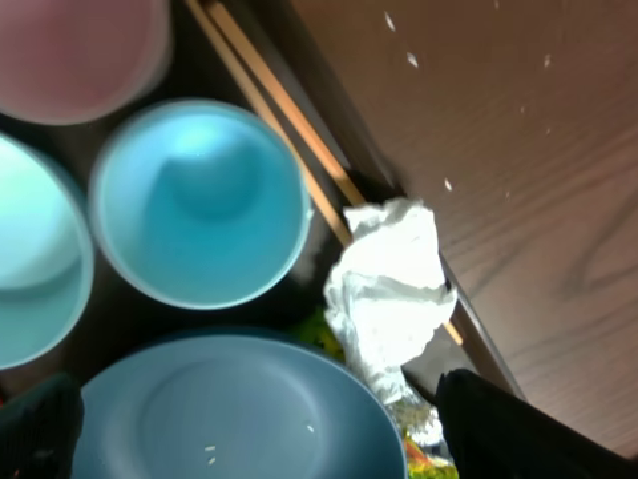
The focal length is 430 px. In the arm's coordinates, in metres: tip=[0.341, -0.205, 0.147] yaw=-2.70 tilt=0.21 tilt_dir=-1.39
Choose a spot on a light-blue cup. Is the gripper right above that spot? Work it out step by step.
Light-blue cup: at (200, 193)
Spot straight below the gripper: (248, 278)
Offset right in the image ≈ -0.025 m
Offset up in the image ≈ 0.023 m
Image right, in the arm's axes = (cos(yaw), sin(yaw)) = (cos(-2.70), sin(-2.70)) = (-0.904, -0.427)
Image up, in the arm's axes = (-sin(yaw), cos(yaw)) = (0.427, -0.904)
Move = offset right · image right + offset up · image up = -0.025 · (-0.904, -0.427) + 0.023 · (0.427, -0.904) = (0.032, -0.010) m
New position = tip + move = (0.341, -0.205) + (0.032, -0.010) = (0.373, -0.215) m
Distance to move = √(0.032² + (-0.010)²) = 0.034 m
Lined up (within 0.02 m)? 0.034 ≥ 0.02, so no
